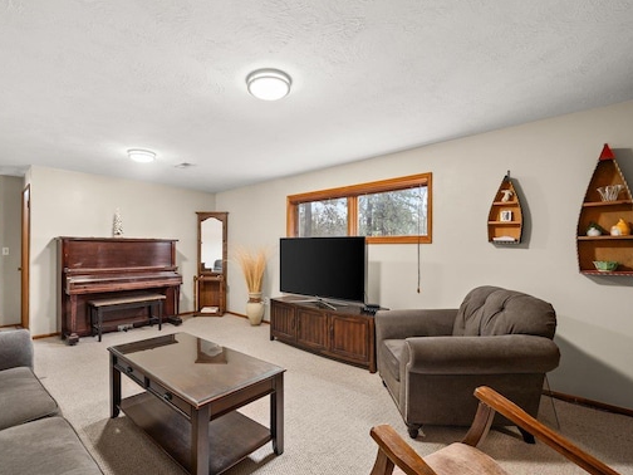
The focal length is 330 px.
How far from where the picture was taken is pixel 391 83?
2272 millimetres

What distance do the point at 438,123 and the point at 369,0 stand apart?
1747 mm

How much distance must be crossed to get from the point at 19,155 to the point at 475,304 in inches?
203

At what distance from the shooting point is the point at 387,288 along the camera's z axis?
396cm

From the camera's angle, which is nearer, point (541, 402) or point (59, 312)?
point (541, 402)

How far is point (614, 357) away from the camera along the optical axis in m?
2.72

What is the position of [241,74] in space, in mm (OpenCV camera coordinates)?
(-489, -1039, 2057)

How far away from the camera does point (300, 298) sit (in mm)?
4350

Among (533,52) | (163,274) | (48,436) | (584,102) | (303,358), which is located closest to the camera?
(48,436)

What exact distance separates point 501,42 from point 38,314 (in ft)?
18.8

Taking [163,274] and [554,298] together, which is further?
[163,274]

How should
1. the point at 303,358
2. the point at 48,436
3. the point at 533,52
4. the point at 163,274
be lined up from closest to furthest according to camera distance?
the point at 48,436 < the point at 533,52 < the point at 303,358 < the point at 163,274

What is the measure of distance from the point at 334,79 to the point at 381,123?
0.93m

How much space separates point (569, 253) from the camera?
2.89 m

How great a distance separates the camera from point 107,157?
3777 mm

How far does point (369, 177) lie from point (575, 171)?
1.93 m

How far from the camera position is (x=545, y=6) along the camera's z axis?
1630 mm

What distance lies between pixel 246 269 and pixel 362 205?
2.15 metres

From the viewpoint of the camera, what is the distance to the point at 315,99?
2461mm

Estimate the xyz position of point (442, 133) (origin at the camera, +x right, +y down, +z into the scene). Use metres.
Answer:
(1.19, -1.00, 3.30)

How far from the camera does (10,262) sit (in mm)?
4639

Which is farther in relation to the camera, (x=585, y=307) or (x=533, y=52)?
(x=585, y=307)

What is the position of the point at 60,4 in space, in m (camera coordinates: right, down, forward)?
(-1.17, -1.06, 1.38)
